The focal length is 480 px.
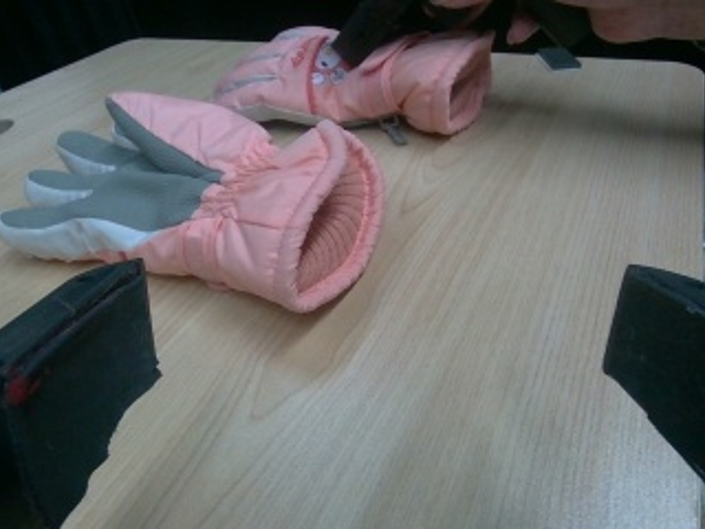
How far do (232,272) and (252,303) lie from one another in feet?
0.078

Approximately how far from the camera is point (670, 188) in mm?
241

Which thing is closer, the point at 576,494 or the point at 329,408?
the point at 576,494

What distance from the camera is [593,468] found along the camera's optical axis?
140 millimetres

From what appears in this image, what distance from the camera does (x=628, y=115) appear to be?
30.3 centimetres

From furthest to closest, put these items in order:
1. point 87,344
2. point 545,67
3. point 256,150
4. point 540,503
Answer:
point 545,67, point 256,150, point 540,503, point 87,344

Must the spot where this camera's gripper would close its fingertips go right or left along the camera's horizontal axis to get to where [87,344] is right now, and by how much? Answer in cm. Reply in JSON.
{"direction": "left", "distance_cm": 4.5}

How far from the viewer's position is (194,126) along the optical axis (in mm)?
237

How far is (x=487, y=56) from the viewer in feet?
0.985

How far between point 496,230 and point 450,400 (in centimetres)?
9.7

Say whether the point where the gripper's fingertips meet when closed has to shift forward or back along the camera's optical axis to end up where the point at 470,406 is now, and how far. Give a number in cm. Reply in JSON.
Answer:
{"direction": "forward", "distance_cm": 4.5}

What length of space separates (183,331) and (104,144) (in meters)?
0.154

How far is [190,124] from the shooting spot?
9.37 inches

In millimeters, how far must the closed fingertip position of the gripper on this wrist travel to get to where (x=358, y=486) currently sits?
65

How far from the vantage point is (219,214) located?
0.196 meters

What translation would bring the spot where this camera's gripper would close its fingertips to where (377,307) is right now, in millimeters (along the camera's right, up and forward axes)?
(5, -10, 83)

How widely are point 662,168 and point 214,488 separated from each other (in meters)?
0.261

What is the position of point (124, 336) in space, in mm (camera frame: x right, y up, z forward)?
(-39, -12, 80)

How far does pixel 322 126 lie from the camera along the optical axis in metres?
0.207

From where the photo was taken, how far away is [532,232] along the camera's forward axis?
0.225 m

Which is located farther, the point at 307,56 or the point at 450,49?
the point at 307,56

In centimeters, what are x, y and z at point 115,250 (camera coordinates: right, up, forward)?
(-11.0, 0.7, 21.8)

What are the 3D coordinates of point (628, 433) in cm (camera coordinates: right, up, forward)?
(8.4, -5.1, 14.8)

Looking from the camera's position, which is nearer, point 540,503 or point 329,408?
point 540,503

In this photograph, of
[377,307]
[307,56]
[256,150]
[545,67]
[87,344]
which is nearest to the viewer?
[87,344]

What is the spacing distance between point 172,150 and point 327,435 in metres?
0.156

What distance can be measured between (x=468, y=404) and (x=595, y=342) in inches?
2.13
